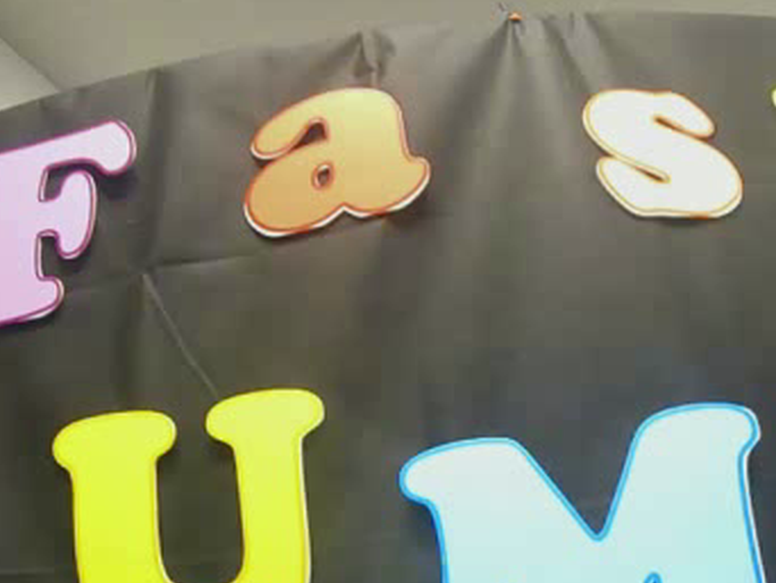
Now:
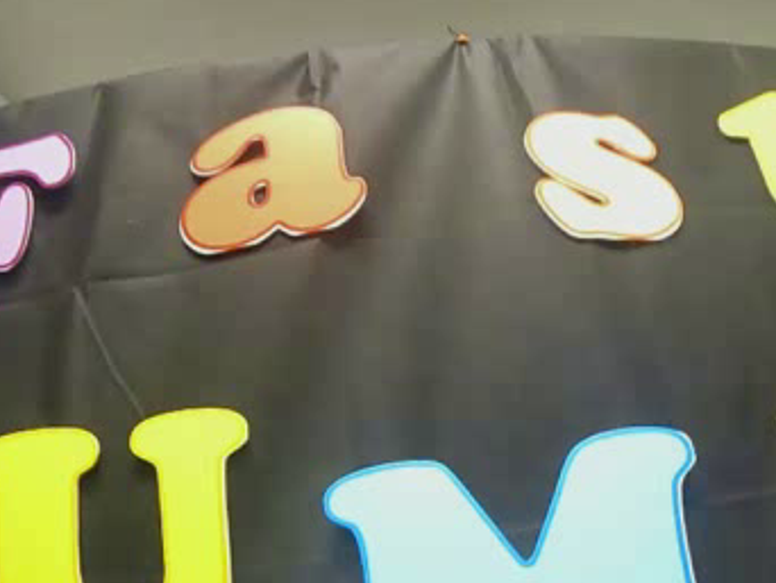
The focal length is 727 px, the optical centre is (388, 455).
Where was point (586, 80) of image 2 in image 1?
[640, 57]
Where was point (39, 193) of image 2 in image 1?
[101, 181]
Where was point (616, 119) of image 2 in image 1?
[672, 96]
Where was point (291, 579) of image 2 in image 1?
[369, 556]
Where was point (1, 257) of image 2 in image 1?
[66, 244]
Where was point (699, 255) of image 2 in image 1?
[759, 231]
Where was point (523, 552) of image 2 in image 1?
[594, 526]
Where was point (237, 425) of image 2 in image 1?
[311, 405]
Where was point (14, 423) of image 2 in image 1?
[90, 407]
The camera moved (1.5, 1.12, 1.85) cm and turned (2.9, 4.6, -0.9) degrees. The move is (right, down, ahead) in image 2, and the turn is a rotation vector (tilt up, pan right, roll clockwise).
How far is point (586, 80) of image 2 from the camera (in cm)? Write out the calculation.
Match in image 1: (640, 57)
Lens distortion: too large to triangulate
Estimated depth: about 83.8 cm
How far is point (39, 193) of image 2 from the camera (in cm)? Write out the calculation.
Match in image 1: (101, 181)
Lens distortion: too large to triangulate
Estimated depth: about 81.7 cm
